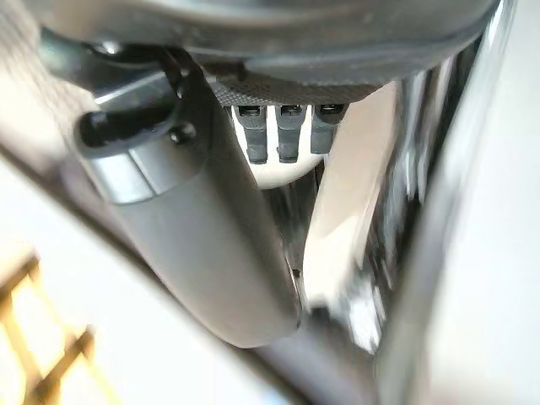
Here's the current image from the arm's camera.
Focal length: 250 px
Input: How far does the camera sit from point column 360, row 238 (cm)?
Output: 19.6 cm
Input: Please estimate how far point column 360, row 238 lies from point column 246, row 273. [cm]
Output: 14.5 cm
Input: Estimate the camera's range to point column 492, row 183. [cm]
Output: 21.4 cm
